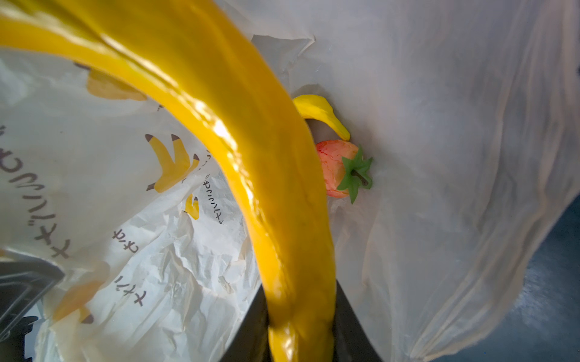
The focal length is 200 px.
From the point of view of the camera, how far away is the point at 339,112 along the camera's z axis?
224 mm

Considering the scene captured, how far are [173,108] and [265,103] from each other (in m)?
0.03

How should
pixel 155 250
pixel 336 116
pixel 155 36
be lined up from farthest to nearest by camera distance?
pixel 336 116, pixel 155 250, pixel 155 36

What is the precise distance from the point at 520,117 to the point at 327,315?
162 mm

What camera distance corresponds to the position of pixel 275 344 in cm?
7.1

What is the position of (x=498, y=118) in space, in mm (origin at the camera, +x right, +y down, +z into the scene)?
(133, -35, 134)

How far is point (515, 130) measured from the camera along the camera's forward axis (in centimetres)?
12.9

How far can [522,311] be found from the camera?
5.47 inches

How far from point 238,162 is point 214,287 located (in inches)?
6.97

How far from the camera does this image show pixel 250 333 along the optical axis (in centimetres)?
6.2

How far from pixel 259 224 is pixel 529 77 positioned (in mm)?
177

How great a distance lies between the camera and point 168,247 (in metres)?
0.18

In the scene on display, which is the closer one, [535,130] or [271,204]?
[271,204]

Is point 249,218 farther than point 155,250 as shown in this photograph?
No

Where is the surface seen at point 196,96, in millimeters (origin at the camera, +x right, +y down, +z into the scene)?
(-26, -19, 53)

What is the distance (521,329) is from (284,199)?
0.20m

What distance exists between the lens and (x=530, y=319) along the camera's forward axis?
136mm

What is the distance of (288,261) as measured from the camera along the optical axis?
6.6 cm

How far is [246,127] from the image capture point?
0.183 ft

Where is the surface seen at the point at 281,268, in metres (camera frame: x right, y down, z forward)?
(-0.005, 0.029, 0.066)

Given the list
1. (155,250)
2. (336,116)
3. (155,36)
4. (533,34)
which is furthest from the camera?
(336,116)

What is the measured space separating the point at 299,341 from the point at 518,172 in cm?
16.4
